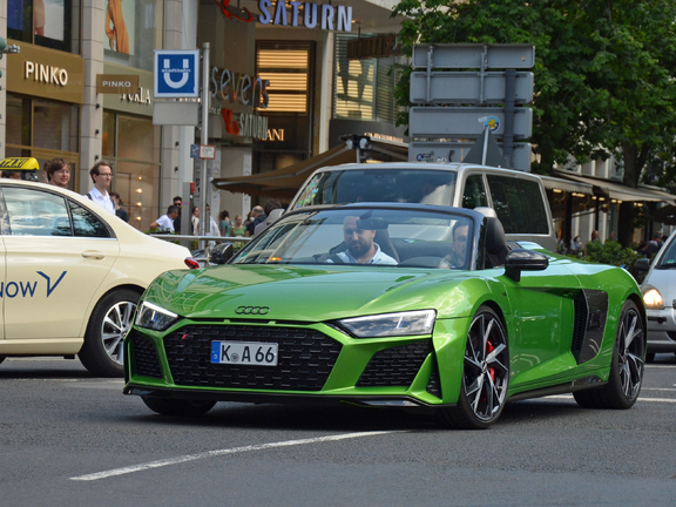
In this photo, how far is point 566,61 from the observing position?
3514cm

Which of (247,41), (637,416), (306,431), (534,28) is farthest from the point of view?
(247,41)

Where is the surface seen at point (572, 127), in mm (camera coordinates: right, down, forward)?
(5818, -3135, 35856)

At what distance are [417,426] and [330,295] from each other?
3.21 feet

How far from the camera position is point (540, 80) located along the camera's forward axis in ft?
111

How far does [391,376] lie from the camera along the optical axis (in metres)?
7.14

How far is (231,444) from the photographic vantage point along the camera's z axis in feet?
22.6

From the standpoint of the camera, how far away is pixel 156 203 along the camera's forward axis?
35984 mm

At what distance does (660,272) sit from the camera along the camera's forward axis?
51.6 feet

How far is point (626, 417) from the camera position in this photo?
8971mm

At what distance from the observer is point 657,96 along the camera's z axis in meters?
35.8

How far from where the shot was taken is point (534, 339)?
8270 millimetres

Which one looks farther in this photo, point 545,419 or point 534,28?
point 534,28

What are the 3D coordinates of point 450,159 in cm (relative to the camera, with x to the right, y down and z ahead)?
(167, -141, 2153)

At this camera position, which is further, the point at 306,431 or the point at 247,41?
the point at 247,41

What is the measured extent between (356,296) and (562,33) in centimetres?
2888

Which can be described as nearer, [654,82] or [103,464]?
[103,464]

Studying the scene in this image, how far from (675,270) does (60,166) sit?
6.69 metres

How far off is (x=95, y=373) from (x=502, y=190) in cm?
518

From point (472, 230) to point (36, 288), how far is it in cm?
378

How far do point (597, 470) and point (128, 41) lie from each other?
29015 mm

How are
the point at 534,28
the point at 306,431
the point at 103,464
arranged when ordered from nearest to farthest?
the point at 103,464
the point at 306,431
the point at 534,28

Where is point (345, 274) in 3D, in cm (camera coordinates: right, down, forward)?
(4, 11, 770)
